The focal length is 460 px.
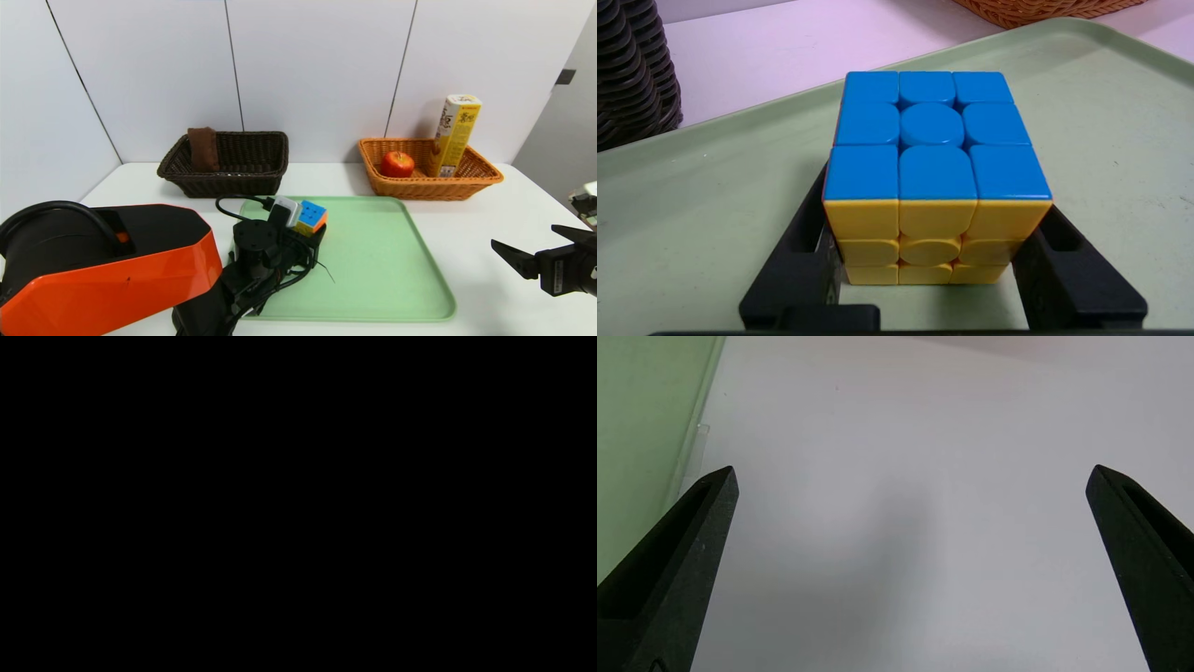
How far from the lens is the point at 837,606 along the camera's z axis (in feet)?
0.708

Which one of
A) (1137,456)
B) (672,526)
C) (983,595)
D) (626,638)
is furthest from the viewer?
(1137,456)

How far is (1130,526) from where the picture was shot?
99 mm

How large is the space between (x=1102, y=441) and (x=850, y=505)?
16.3cm

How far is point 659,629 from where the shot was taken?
0.223 ft

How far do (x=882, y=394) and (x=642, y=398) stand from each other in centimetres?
13.1

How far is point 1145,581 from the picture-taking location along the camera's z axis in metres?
0.093

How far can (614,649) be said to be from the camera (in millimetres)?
61

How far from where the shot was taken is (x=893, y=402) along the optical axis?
26.5 cm

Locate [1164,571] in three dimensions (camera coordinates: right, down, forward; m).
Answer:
(0.050, 0.012, 0.086)

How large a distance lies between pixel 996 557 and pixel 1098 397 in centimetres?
13.7

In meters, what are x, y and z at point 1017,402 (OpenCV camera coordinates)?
(0.074, -0.063, 0.284)

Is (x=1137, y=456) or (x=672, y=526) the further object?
(x=1137, y=456)

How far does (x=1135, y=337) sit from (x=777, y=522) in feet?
0.919

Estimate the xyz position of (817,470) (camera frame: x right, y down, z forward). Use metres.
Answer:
(-0.042, -0.018, 0.239)

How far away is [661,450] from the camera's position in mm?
223

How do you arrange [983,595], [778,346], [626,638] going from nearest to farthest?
1. [626,638]
2. [983,595]
3. [778,346]

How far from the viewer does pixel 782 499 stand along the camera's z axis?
230mm

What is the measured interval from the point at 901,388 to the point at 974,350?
0.060 meters

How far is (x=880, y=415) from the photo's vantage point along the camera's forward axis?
260 mm

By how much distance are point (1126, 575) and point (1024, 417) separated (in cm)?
19.5

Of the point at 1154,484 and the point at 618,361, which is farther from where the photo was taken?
the point at 1154,484

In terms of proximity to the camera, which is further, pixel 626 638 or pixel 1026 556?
pixel 1026 556
